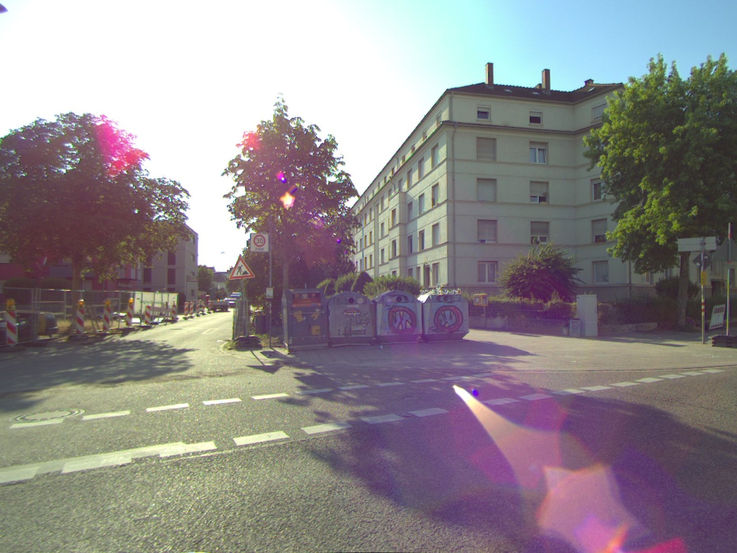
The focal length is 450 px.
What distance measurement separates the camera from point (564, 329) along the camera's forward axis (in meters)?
16.0

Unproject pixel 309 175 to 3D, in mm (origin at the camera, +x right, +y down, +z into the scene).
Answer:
(-1939, -3184, 14989)

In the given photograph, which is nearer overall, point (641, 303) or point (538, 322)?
point (538, 322)

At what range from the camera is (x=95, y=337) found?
18.0m

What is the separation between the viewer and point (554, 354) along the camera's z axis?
424 inches

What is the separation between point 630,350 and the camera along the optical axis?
11295 mm

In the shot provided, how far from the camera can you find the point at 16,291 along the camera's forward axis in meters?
39.2

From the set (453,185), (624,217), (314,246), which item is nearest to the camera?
(314,246)

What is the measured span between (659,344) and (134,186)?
24006 millimetres

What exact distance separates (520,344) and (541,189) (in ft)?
84.4

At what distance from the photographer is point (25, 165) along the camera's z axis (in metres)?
20.8

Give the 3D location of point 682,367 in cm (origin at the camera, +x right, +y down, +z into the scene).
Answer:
(616, 171, 880)

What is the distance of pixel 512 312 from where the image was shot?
1803 cm

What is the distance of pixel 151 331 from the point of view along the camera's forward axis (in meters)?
20.4

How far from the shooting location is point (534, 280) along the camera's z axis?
21.8m

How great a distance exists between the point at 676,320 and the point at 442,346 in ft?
43.3

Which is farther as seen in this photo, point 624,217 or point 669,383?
point 624,217

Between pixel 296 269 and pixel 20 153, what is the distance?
1286 cm

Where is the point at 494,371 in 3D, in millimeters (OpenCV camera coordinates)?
(2394, 1731, 8603)

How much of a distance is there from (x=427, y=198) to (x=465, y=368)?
29562mm

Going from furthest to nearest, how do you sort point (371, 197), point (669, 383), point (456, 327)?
point (371, 197) > point (456, 327) > point (669, 383)

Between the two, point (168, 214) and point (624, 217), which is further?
point (168, 214)

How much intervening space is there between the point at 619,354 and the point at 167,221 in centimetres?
2074
